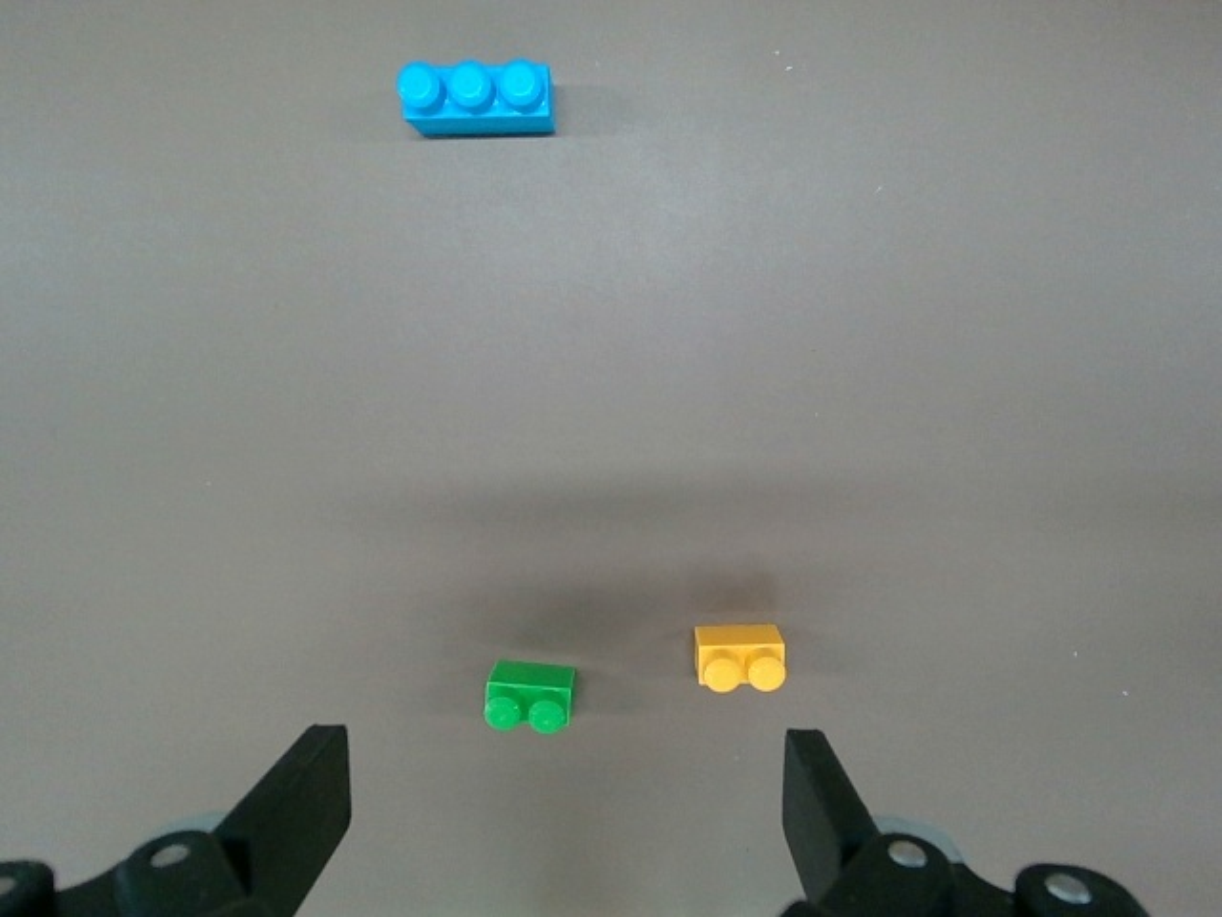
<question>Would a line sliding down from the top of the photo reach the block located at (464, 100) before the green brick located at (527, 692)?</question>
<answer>yes</answer>
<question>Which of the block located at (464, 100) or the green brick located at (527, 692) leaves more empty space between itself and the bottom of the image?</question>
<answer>the block</answer>
